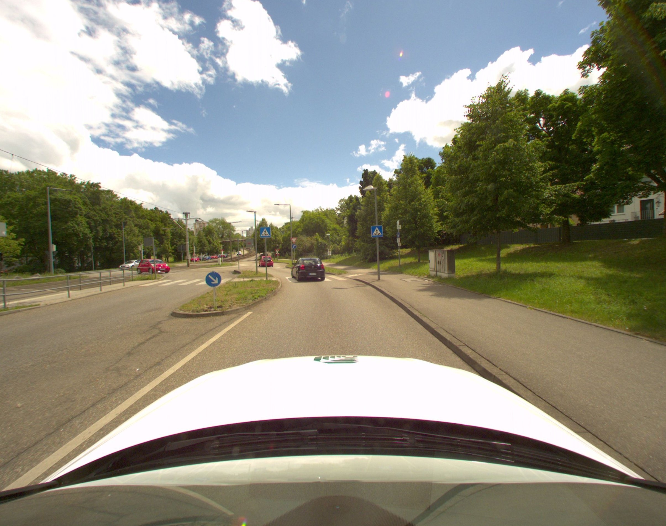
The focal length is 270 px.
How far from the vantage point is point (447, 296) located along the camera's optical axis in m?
8.40

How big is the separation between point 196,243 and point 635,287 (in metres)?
86.0

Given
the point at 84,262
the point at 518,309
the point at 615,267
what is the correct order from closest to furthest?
the point at 518,309 < the point at 615,267 < the point at 84,262

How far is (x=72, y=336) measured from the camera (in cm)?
535

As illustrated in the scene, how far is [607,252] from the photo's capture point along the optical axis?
1355 cm

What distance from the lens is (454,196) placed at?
12.5 m

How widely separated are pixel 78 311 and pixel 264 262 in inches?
1060

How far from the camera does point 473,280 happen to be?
10321mm

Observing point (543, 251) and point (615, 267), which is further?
point (543, 251)

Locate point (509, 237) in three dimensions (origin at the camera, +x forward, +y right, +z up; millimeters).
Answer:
(33966, 22489, 3241)

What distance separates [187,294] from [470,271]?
511 inches

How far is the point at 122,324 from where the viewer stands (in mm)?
6218

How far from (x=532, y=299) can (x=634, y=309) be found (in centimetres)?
174

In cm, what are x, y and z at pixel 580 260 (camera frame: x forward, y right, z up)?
(1316, 1214, 13)

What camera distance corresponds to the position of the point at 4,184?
158ft

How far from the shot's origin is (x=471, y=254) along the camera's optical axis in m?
22.6

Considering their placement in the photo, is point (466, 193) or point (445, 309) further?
point (466, 193)

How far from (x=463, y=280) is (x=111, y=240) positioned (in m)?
63.3

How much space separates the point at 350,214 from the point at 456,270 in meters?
19.6

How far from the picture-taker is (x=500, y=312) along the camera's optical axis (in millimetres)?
5907

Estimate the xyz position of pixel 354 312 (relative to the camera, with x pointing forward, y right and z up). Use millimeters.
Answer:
(7232, 579, -1307)

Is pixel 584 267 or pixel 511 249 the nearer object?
pixel 584 267

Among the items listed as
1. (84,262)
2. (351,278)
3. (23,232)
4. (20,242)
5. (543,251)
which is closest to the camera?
(351,278)
